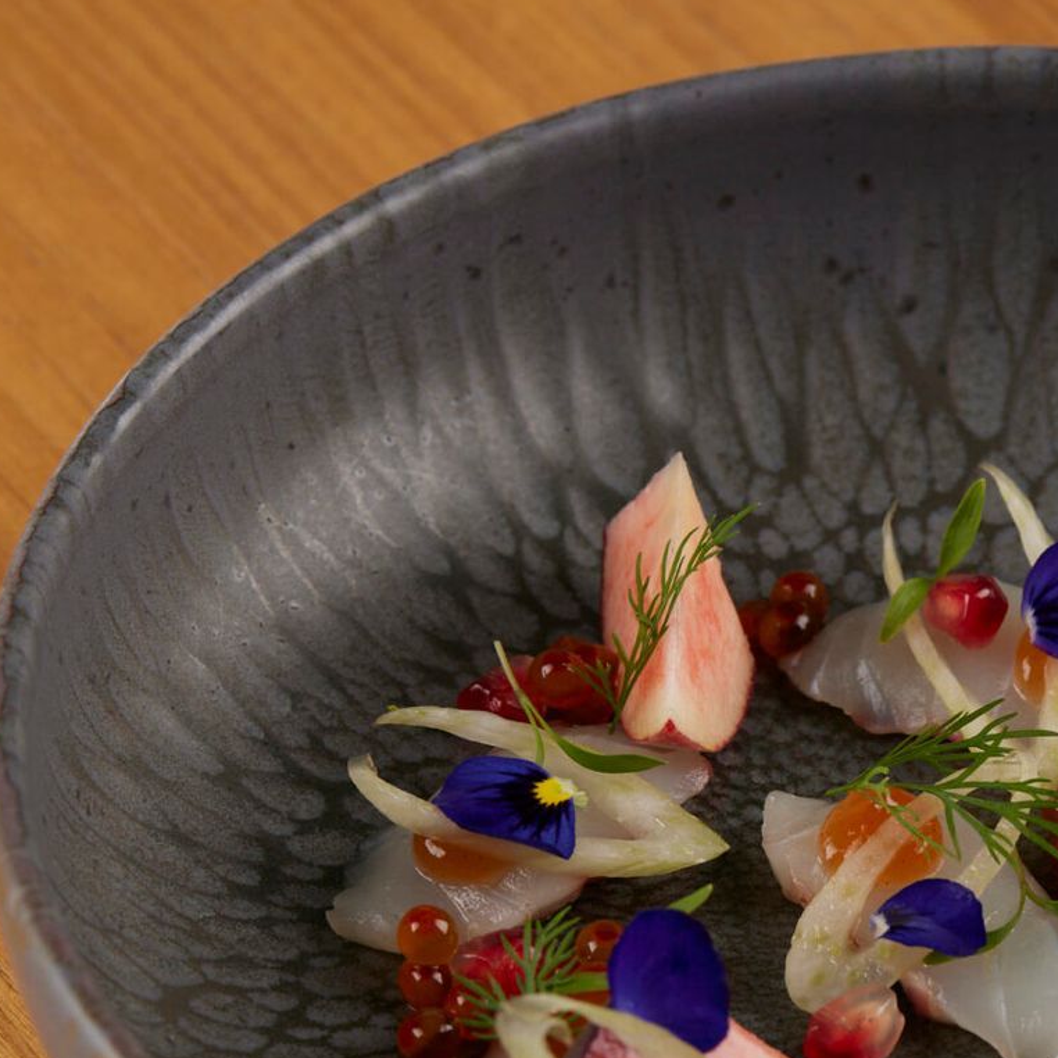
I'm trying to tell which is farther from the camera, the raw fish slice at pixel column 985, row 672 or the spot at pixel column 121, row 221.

The spot at pixel column 121, row 221.

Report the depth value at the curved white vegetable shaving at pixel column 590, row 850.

Approximately 0.46 meters.

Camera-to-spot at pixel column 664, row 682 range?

Approximately 0.48 meters.

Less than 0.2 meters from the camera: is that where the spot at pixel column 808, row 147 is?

No.

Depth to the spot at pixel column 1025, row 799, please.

Approximately 0.47 meters.

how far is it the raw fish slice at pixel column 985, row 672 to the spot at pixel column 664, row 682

Approximately 0.04 meters.

